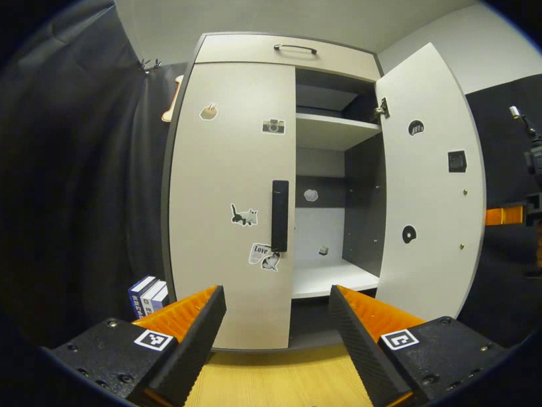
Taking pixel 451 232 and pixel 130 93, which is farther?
pixel 130 93

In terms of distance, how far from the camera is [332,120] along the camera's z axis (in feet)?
1.540

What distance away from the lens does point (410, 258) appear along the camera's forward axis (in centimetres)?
34.4

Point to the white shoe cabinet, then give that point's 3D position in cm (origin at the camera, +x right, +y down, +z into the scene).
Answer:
[231, 172], at (-7.5, -6.6, 39.6)

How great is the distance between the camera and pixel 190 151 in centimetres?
38.6

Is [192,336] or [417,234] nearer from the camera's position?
[192,336]

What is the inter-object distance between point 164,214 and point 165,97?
2.635 ft

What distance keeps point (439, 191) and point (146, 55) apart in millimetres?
1504

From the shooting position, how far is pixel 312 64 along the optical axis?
426 millimetres

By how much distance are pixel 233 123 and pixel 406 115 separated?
0.367 meters

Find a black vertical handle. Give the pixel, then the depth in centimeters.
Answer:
(280, 216), 37.6 centimeters

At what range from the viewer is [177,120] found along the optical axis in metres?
0.383

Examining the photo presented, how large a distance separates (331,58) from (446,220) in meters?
0.524

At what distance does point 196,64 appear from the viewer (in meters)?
0.388

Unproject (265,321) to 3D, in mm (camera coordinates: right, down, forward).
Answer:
(-16, 308, 420)

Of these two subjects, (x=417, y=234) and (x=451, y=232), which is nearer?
(x=451, y=232)

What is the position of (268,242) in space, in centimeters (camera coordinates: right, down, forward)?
(-0.5, 8.6, 40.8)

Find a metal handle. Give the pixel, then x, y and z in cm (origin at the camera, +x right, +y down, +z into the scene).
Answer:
[294,48], at (5.7, -46.7, 41.7)

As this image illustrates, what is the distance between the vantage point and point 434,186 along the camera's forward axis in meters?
0.287

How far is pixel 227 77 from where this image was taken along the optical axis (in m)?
0.396
